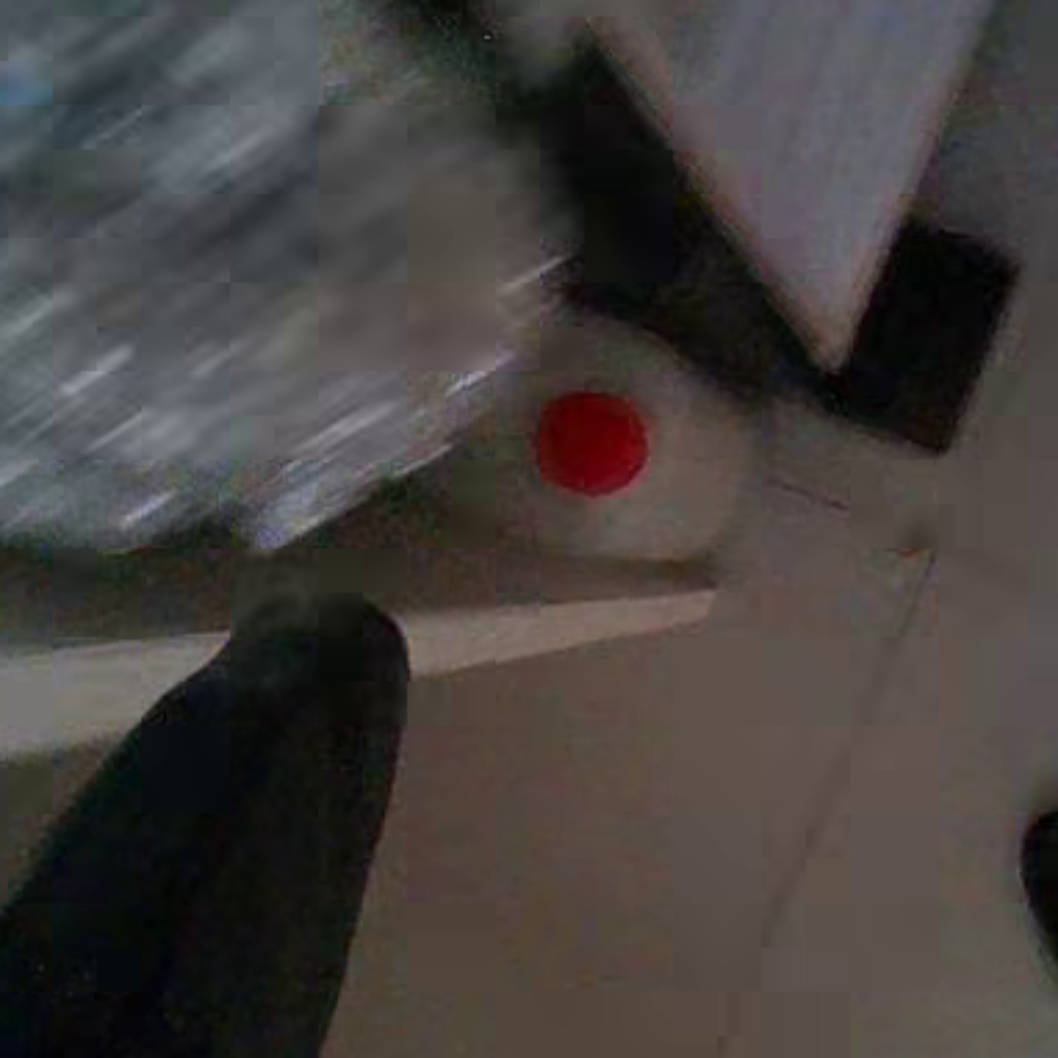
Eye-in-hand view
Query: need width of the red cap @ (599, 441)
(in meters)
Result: 0.051 m
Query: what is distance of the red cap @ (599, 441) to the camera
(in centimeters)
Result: 50.4 cm
